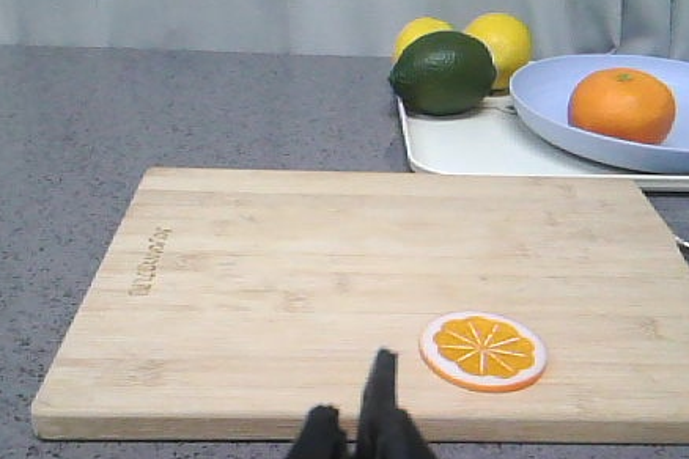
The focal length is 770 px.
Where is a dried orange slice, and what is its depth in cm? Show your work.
Pixel: (485, 352)
Opposite edges: (420, 339), (545, 364)
Size in pixels = √((545 - 420)² + (364 - 339)²) = 127 px
Real size ≈ 5.7 cm
Depth = focal length × real size / size in pixels = 770 × 5.7 / 127 = 34.6 cm
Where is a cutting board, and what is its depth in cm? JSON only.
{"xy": [247, 294], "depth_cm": 39.1}
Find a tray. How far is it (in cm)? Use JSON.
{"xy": [485, 142], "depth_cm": 61.5}
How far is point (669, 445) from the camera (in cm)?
33.6
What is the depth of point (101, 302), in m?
0.38
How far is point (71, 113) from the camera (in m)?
0.63
